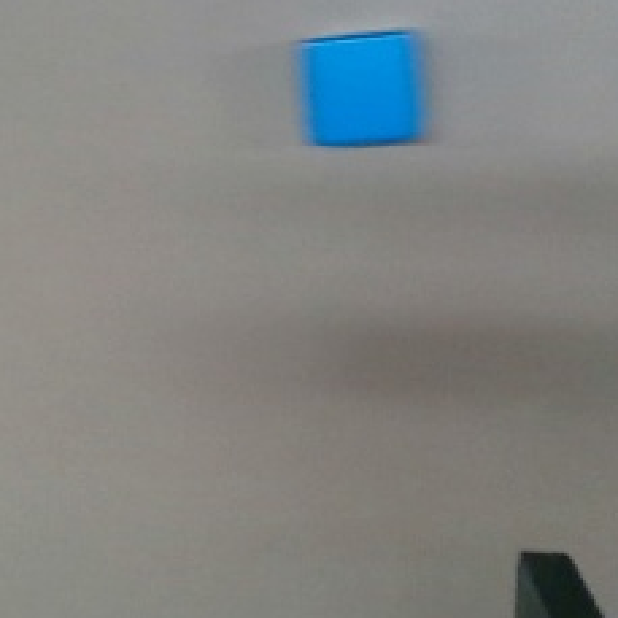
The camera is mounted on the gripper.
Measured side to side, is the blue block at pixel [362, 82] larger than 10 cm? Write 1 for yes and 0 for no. 0
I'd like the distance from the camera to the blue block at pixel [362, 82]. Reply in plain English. Depth: 48.2 cm.
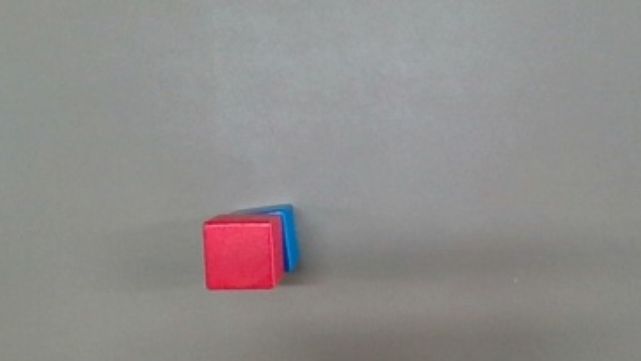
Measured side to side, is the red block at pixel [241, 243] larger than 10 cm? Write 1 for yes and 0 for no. 0
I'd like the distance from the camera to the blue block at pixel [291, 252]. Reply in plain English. Depth: 53.9 cm.
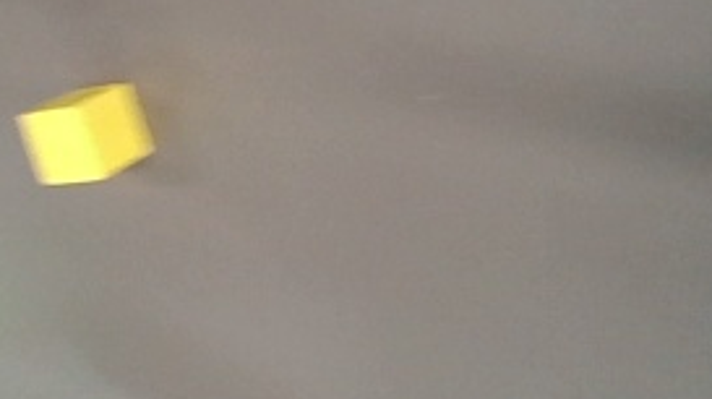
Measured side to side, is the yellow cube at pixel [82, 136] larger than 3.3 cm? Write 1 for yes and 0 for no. 1
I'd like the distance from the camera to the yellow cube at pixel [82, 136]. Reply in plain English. Depth: 62.4 cm.
